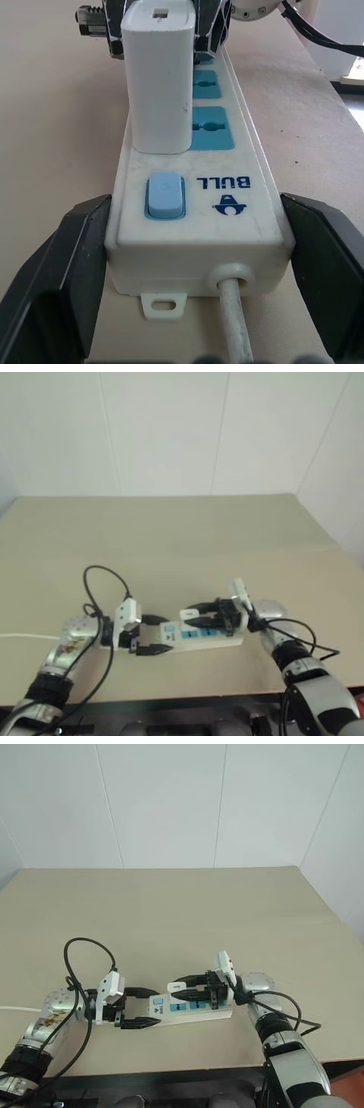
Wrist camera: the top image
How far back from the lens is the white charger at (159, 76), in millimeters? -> About 92 mm from the camera.
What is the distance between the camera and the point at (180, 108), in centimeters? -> The camera is 10.0 cm from the point at (180, 108).
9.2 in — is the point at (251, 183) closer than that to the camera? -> yes
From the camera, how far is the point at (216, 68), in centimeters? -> I'd say 17.3 cm.
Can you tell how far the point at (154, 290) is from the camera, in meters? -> 0.100 m, roughly.
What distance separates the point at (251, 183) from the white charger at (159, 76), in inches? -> Just about 1.8 in.
